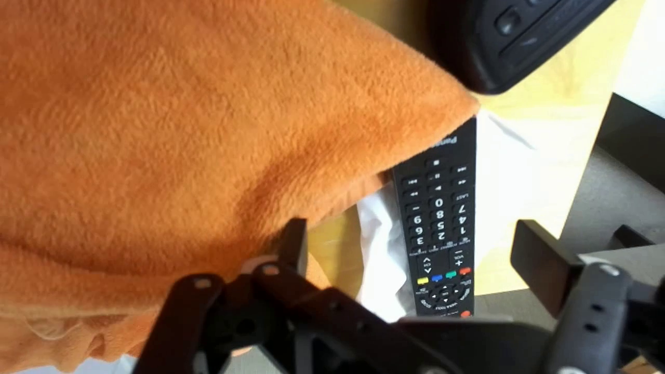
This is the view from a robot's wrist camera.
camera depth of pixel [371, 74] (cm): 16
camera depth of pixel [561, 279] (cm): 13
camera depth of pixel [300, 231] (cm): 14
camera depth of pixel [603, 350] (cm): 8
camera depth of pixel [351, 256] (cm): 30
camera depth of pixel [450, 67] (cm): 19
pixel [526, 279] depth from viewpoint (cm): 15
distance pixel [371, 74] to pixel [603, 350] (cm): 12
